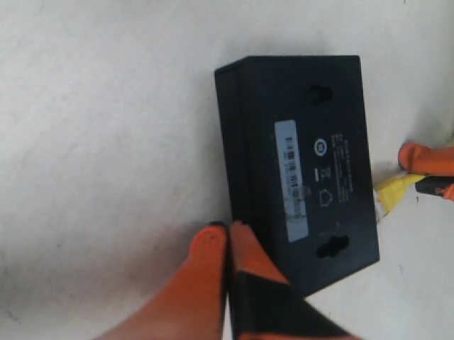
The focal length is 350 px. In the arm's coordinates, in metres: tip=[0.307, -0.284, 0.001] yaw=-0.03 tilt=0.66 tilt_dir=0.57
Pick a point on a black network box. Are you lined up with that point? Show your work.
Black network box: at (292, 115)
Where the gripper would land if lowered vertically: (213, 240)
Offset right in the image ≈ 0.015 m
Offset up in the image ≈ 0.045 m
Image right, in the arm's axes = (cos(yaw), sin(yaw)) = (cos(-0.03), sin(-0.03)) = (1.000, -0.030)
Image up, in the arm's axes = (-sin(yaw), cos(yaw)) = (0.030, 1.000)
Move = offset right · image right + offset up · image up = 0.015 · (1.000, -0.030) + 0.045 · (0.030, 1.000) = (0.016, 0.045) m
Target = tip + move = (0.307, -0.284) + (0.016, 0.045) = (0.323, -0.239) m
Distance to move = √(0.016² + 0.045²) = 0.048 m
Lined up (within 0.02 m)? 0.048 ≥ 0.02, so no
